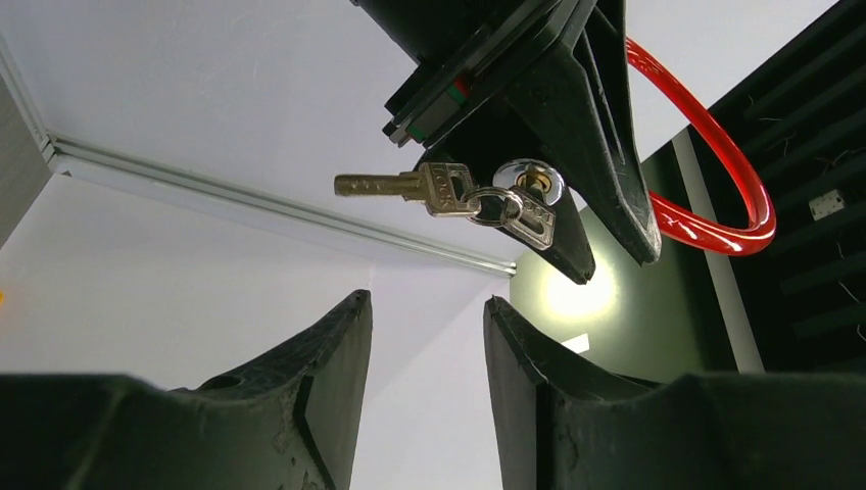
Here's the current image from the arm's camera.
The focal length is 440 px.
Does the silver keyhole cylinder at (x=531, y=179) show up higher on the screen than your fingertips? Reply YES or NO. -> YES
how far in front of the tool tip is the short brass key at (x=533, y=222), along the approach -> ~2.4 cm
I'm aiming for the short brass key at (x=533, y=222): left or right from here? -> right
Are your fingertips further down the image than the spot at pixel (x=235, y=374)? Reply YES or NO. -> NO
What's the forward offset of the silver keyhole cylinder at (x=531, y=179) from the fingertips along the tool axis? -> ~3.0 cm
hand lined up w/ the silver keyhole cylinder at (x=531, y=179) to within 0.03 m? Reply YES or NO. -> NO
